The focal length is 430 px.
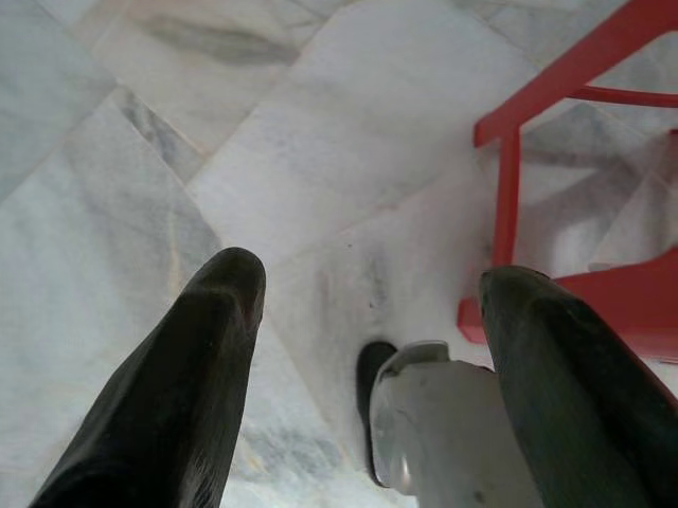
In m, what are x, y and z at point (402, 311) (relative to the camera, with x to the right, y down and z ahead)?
(0.096, 0.086, 0.634)

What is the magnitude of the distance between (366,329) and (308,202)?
209mm

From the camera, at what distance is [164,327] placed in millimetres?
68

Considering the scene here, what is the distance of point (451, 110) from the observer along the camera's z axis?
0.664 metres

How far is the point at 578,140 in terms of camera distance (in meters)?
0.657

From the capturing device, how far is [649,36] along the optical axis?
330 mm

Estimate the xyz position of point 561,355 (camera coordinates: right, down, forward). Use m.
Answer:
(0.035, 0.016, 0.066)

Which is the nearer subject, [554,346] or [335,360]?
[554,346]

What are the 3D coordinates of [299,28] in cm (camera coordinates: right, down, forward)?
(-5.9, -36.1, 68.4)

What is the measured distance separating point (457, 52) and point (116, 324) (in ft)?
2.224

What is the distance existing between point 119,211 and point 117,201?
0.052 feet

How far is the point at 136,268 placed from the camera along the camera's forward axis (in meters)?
0.660

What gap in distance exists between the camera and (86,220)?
26.40 inches

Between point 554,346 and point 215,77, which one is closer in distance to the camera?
point 554,346

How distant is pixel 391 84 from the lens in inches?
26.43

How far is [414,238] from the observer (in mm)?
644

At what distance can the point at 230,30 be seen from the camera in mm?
688

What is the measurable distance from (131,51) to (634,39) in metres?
0.687

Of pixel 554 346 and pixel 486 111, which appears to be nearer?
pixel 554 346

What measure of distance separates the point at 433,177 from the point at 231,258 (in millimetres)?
598

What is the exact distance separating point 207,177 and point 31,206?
0.284 metres
